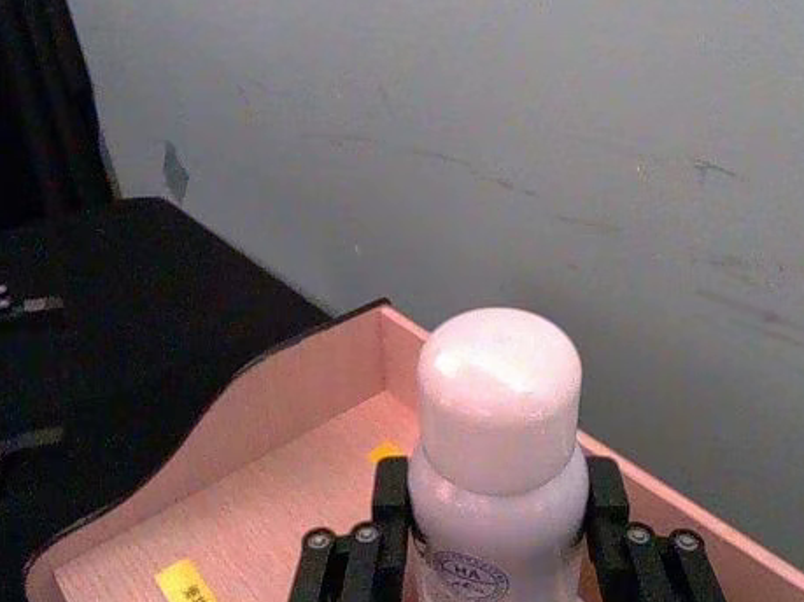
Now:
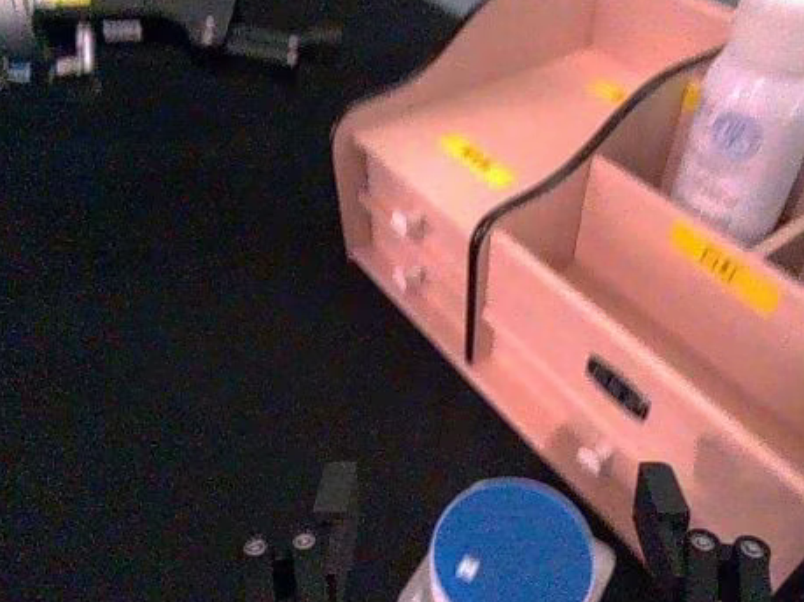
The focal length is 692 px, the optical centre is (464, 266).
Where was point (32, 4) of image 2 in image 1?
out of view
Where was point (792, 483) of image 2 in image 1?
out of view
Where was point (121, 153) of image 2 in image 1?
out of view
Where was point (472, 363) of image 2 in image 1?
out of view
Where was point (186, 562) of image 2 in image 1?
out of view
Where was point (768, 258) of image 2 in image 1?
out of view
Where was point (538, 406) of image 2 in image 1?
out of view
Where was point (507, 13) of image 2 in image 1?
[259, 389]
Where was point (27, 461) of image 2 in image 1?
out of view
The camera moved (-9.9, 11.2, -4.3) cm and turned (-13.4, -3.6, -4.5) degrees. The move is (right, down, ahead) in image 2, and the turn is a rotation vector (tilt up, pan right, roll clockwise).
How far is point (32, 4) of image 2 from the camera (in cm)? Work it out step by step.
Same point in image 1: out of view, so can't triangulate
Depth by eye ≈ 33.7 cm
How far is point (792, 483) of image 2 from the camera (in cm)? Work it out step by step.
Same point in image 1: out of view, so can't triangulate
Depth by eye ≈ 20.5 cm
